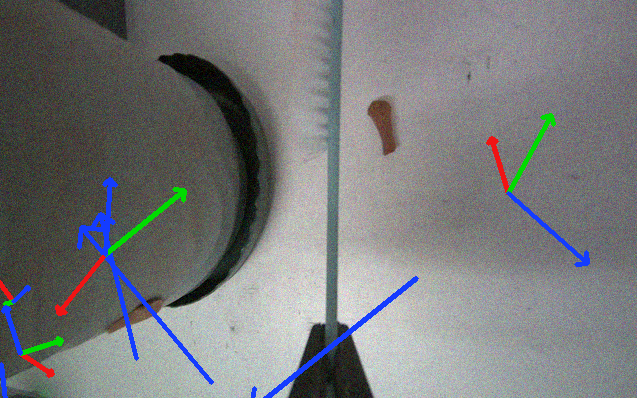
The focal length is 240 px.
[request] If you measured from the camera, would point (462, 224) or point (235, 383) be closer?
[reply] point (462, 224)
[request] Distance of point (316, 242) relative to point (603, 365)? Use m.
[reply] 0.190
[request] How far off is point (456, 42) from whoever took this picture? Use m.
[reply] 0.165
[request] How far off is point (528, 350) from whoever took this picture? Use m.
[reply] 0.146
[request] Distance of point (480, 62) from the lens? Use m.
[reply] 0.160
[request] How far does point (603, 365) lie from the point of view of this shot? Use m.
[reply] 0.134
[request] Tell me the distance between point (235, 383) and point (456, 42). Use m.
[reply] 0.320
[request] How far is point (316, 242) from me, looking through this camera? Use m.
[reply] 0.196
